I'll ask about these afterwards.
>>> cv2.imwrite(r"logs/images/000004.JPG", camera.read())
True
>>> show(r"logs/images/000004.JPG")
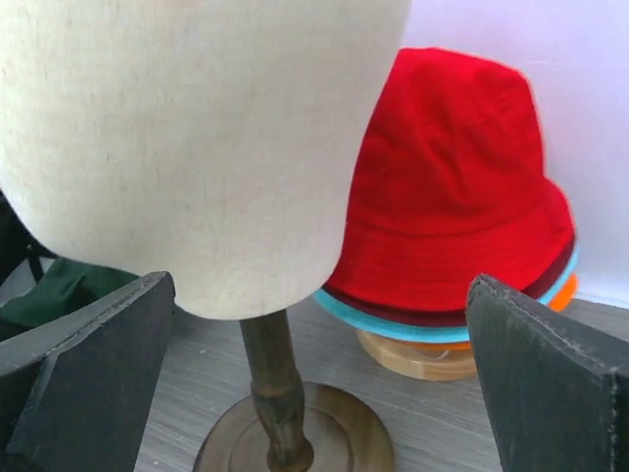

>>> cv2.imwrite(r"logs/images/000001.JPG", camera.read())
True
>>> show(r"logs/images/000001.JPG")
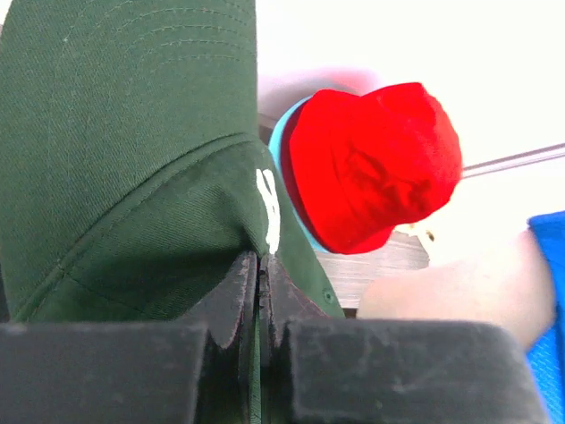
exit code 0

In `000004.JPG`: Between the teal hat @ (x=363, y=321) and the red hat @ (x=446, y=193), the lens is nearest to the red hat.
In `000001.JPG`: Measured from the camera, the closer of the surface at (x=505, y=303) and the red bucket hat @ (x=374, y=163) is the surface at (x=505, y=303).
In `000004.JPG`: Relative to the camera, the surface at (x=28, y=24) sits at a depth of 151 mm.
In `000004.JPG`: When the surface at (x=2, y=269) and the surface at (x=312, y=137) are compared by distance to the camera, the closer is the surface at (x=312, y=137).
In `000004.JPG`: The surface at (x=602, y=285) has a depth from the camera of 530 mm.
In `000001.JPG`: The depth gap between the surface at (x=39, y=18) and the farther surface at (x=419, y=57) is 397 mm.
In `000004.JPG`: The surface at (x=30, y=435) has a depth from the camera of 80 mm.
